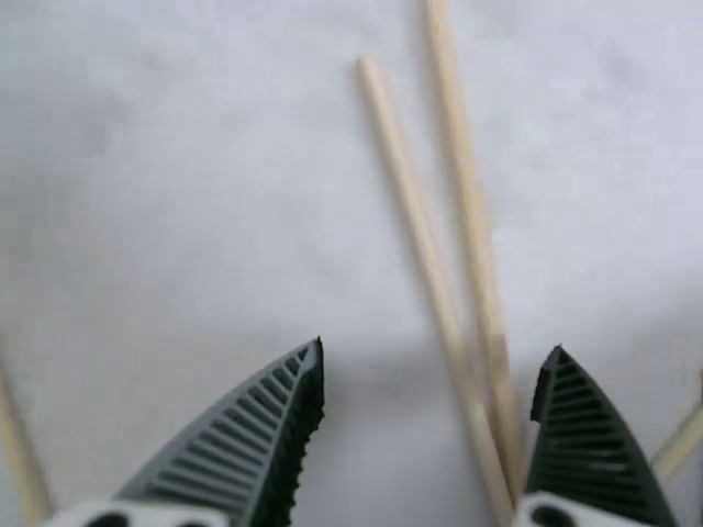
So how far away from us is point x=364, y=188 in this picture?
5.0 in
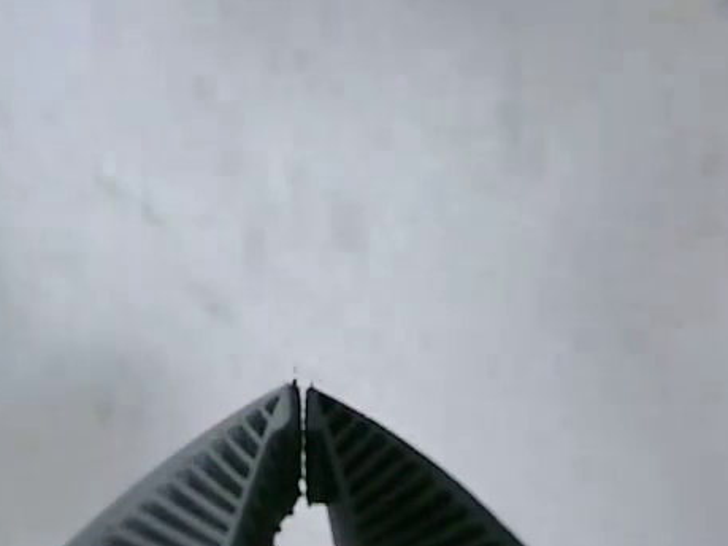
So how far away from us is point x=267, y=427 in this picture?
4.6 in
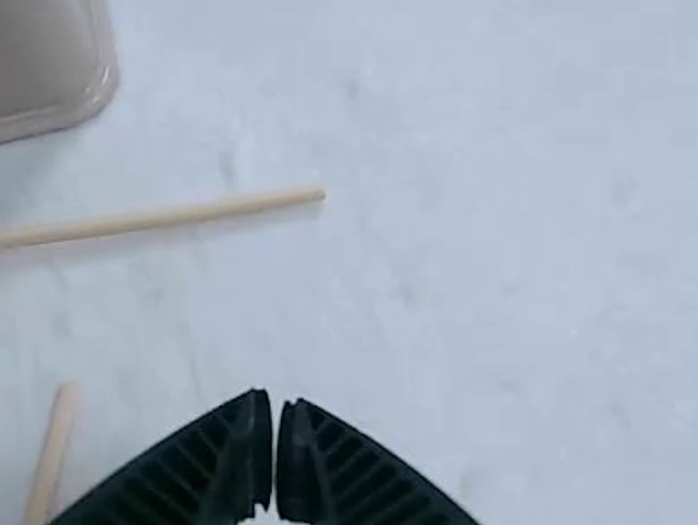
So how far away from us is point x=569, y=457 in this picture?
7.7 in
